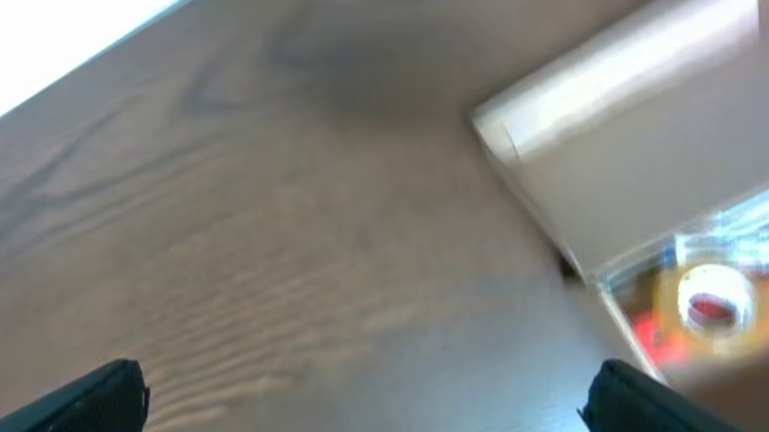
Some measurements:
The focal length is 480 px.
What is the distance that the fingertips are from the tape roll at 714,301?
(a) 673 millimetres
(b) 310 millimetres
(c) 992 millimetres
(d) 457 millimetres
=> (b)
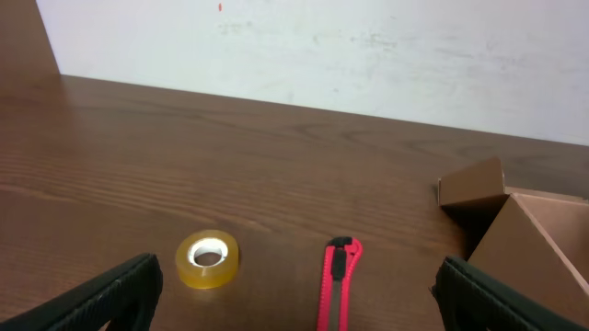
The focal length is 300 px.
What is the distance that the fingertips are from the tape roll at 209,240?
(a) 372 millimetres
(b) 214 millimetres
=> (b)
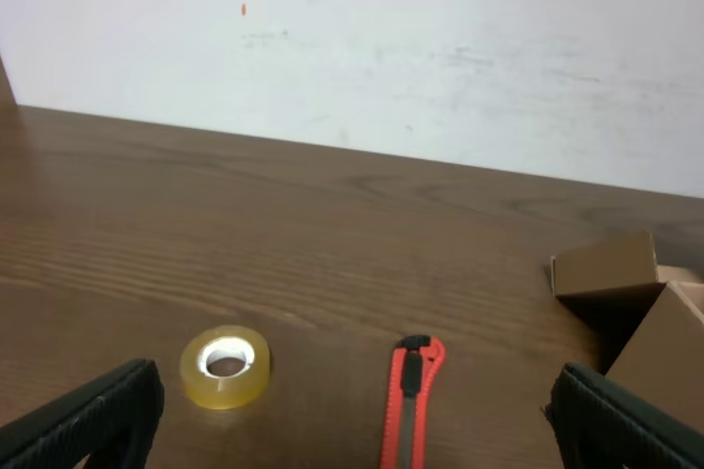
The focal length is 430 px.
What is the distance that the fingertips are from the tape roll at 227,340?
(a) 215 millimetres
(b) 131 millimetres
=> (a)
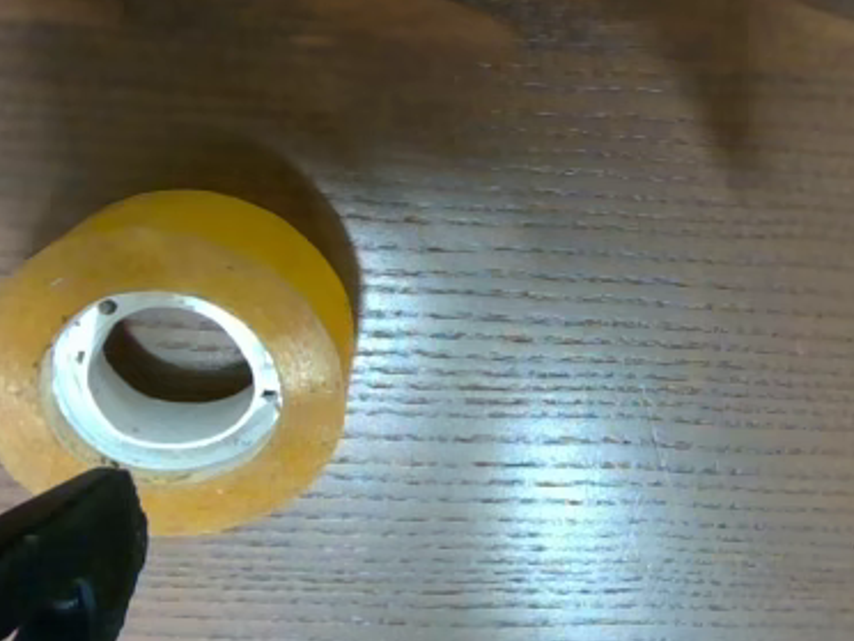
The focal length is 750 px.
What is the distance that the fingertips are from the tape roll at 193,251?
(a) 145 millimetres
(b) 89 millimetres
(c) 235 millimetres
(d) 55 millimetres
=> (d)
